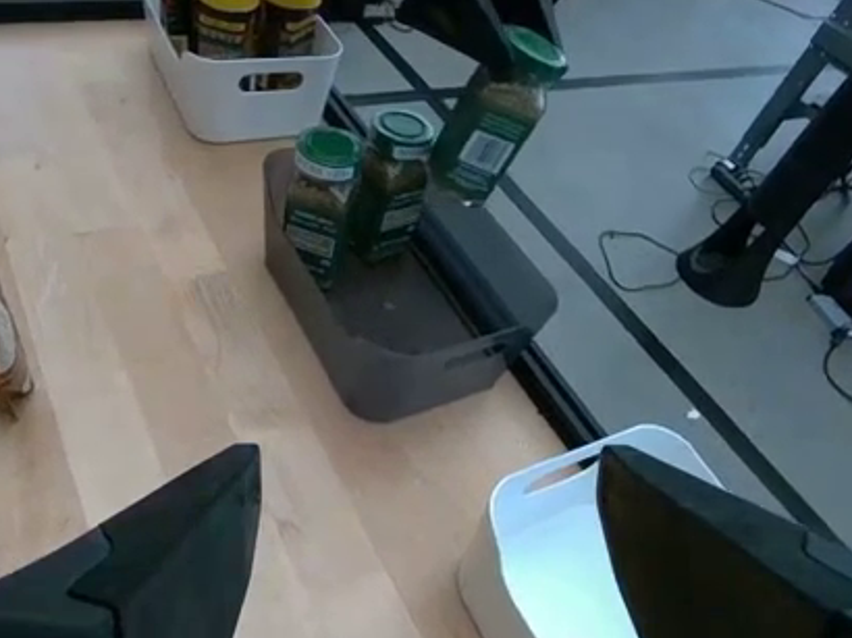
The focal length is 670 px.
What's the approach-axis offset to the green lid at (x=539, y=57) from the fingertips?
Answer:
Around 336 mm forward.
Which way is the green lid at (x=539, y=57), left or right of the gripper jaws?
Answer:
The green lid at (x=539, y=57)? right.
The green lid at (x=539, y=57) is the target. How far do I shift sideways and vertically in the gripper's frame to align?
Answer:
Shift 92 mm right and 80 mm up.
